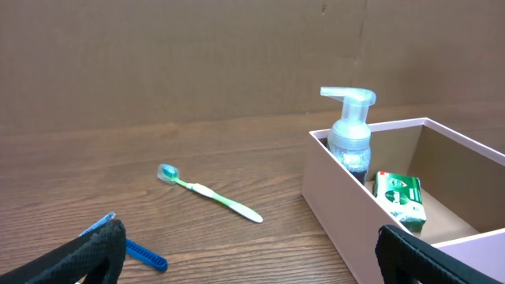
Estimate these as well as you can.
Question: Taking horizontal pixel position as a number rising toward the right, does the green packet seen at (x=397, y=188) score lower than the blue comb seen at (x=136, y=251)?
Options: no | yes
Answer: no

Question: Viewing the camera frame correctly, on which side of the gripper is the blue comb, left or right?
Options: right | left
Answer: left

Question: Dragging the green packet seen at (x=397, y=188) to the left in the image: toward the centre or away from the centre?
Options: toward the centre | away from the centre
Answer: toward the centre

